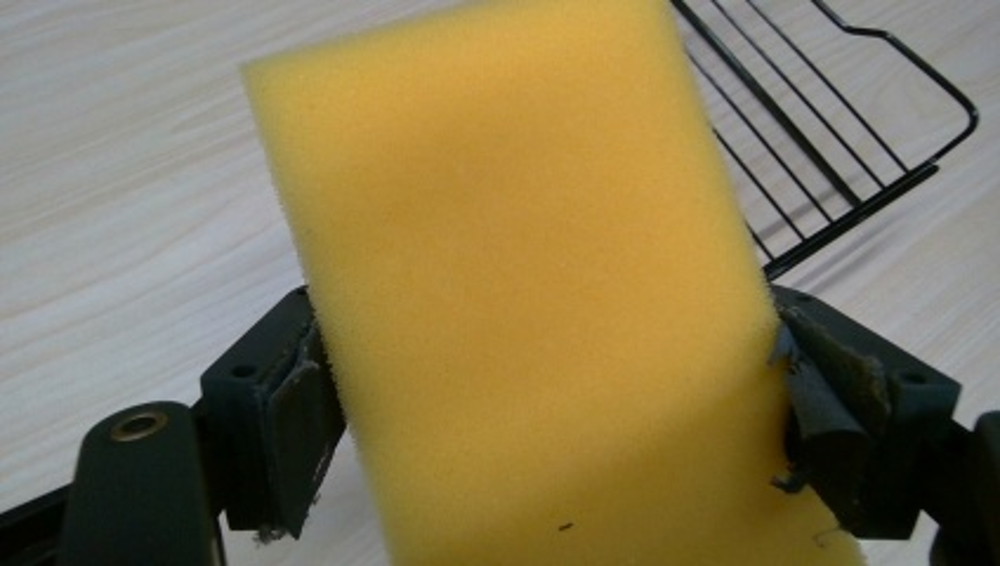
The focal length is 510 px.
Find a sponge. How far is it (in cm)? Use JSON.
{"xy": [538, 288], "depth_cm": 7.6}
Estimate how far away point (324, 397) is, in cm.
7.7
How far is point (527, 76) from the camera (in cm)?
7.8
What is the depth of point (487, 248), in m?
0.076
